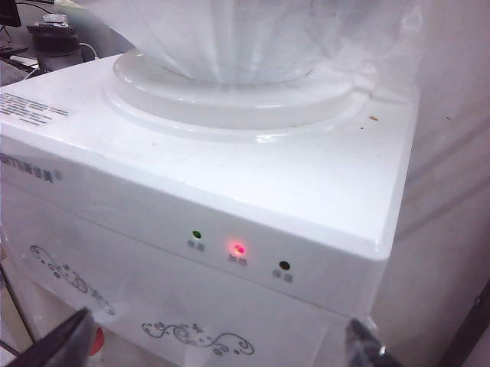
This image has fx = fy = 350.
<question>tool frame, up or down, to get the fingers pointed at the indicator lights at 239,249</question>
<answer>down</answer>
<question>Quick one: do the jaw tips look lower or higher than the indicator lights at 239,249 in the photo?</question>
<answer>lower</answer>
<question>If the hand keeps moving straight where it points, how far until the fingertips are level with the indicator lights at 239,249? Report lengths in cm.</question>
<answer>6.7 cm</answer>
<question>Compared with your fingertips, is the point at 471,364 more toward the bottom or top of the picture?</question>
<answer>bottom</answer>
